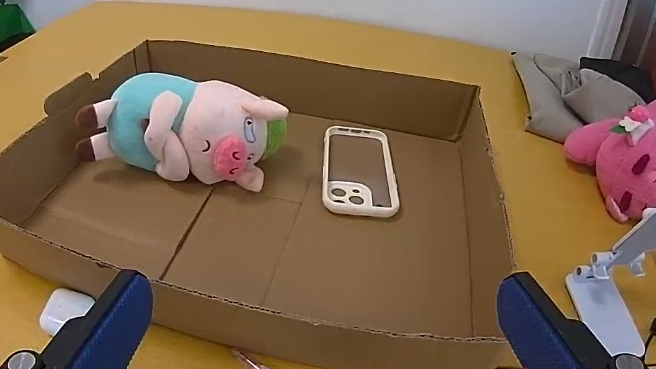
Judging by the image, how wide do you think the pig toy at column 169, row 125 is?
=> 10.3 cm
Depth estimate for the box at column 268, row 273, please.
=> 34.5 cm
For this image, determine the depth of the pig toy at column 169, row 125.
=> 37.8 cm
